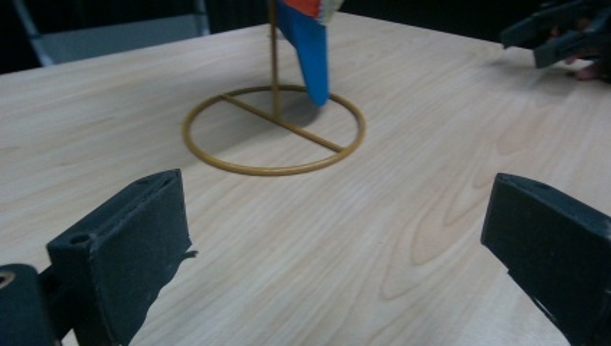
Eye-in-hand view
Give an estimate of the distance between pixel (139, 45) and pixel (528, 186). Give it in cm. A rough figure will do.
Answer:
184
In this picture, how far from the camera is pixel (520, 216)? Give it in cm. A rough figure will do.
Answer:
8
Estimate the distance between the camera and pixel (528, 186). Give it in cm. A rough figure will do.
Answer:
8
How far from the camera would you say pixel (199, 229) is? Give it in cm. A rough figure will do.
Answer:
18
